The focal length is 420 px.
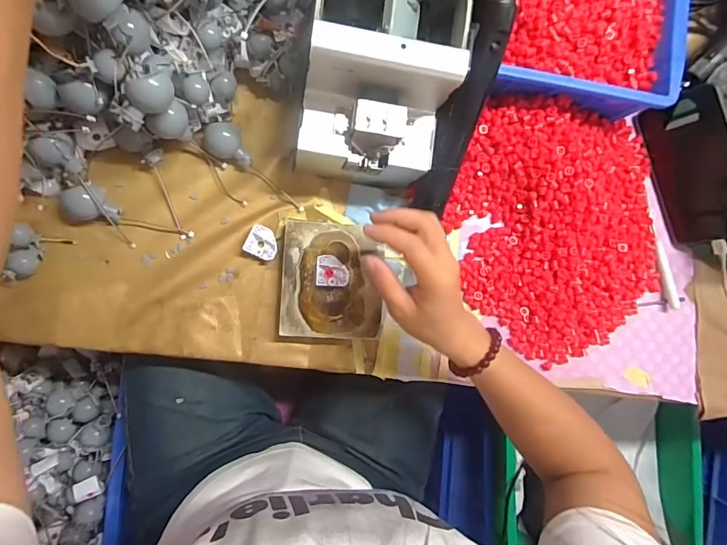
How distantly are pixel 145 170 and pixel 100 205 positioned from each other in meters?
0.057

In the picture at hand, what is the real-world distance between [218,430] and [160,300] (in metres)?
0.182

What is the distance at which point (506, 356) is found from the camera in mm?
411

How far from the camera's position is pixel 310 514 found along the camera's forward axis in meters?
0.288

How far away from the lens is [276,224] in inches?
17.21

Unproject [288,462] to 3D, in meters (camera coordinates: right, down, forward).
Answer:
(-0.084, 0.209, 0.460)

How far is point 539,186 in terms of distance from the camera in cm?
46.9

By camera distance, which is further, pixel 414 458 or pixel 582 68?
pixel 414 458

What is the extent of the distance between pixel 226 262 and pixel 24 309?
19.8 centimetres

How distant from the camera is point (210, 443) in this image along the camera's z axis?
0.498 m

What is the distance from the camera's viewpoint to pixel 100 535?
56.9 centimetres

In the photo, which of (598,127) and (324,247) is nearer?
(324,247)

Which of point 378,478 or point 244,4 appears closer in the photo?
point 244,4

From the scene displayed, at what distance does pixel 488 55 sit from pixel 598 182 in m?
0.215

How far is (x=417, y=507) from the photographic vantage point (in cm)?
32.3

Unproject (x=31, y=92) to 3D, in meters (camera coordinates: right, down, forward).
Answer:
(-0.266, -0.145, 0.320)

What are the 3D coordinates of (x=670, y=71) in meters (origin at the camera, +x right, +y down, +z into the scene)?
(0.317, -0.208, 0.465)

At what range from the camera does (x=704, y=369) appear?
1.790 feet

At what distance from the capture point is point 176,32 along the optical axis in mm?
372

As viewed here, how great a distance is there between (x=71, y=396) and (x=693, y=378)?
79.0cm

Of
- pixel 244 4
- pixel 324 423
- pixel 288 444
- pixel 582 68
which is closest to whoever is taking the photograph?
pixel 244 4

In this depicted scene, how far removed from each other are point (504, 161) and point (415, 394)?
0.306 metres

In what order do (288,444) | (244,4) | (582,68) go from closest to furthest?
(244,4) < (582,68) < (288,444)
